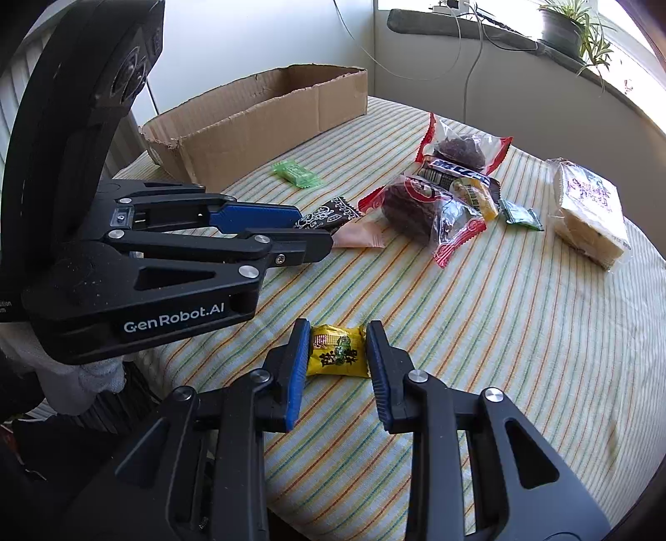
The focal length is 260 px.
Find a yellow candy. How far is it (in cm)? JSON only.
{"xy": [337, 351], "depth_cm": 11.1}
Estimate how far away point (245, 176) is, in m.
0.218
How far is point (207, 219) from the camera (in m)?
0.129
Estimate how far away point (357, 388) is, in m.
0.110
